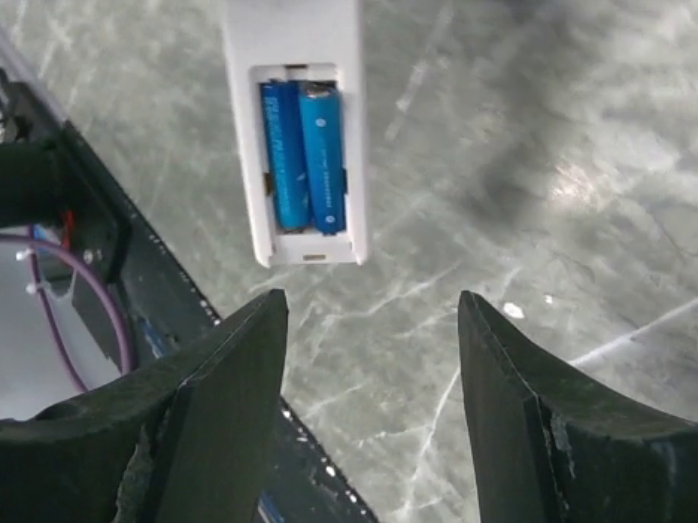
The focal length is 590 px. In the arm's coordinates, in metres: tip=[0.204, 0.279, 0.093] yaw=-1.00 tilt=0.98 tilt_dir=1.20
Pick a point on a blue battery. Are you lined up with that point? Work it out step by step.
Blue battery: pixel (322, 119)
Spot straight below the gripper: (531, 259)
Error right in the picture ≈ -0.018 m
Error up in the picture ≈ 0.047 m
Picture right, in the arm's axes = (cos(yaw), sin(yaw)) = (cos(-1.00), sin(-1.00)) = (0.540, -0.841)
Picture up, in the arm's axes = (-sin(yaw), cos(yaw)) = (0.841, 0.540)
Move = error right * picture right + error up * picture up = -0.018 * (0.540, -0.841) + 0.047 * (0.841, 0.540) = (0.030, 0.041) m
Target = tip + move = (0.204, 0.279) + (0.030, 0.041) = (0.234, 0.320) m
Length of the move = sqrt(0.030^2 + 0.041^2) = 0.051 m
Lined up (within 0.02 m)? 0.051 >= 0.02, so no
